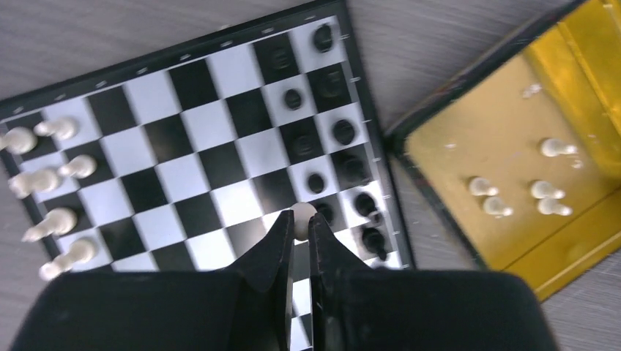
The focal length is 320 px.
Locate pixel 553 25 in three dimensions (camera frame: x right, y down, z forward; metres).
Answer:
(0.159, -0.099, 0.202)

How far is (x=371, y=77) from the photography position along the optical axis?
25.4cm

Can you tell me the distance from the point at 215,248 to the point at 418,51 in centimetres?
22.7

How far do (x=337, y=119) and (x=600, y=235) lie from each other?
23.0 cm

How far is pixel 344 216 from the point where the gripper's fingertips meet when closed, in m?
0.112

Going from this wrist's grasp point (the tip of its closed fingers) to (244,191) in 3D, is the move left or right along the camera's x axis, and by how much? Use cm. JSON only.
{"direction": "left", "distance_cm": 4.5}

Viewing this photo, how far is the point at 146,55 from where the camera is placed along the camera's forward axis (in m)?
0.229

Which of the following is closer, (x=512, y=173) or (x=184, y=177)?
(x=184, y=177)

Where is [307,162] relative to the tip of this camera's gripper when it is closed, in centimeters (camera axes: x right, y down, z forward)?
(0.3, -3.1, 9.7)

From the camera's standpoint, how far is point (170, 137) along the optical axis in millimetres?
238

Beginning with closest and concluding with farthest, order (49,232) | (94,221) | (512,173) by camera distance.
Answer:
(49,232), (94,221), (512,173)

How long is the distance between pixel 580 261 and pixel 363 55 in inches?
9.16

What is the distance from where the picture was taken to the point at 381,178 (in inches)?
9.89

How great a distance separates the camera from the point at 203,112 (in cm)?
23.6

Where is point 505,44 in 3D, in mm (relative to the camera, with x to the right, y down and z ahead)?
(151, -103, 238)

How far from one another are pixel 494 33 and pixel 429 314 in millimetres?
293

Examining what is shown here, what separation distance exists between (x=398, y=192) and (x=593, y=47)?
18.0 centimetres

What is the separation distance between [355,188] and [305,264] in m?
0.174

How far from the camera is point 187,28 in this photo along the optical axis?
240 millimetres

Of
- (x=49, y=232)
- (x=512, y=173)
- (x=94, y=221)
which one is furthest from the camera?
(x=512, y=173)

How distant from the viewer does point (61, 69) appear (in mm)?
241

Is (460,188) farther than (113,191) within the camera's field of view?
Yes

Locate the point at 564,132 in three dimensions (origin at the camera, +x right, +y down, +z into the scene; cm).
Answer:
(22.0, -4.0, 26.6)

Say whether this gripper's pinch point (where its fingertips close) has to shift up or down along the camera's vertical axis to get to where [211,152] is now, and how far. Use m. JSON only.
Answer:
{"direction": "up", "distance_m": 0.039}

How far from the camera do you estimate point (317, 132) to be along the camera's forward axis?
0.242m

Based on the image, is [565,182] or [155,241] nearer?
[155,241]

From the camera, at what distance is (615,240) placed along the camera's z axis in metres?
0.239
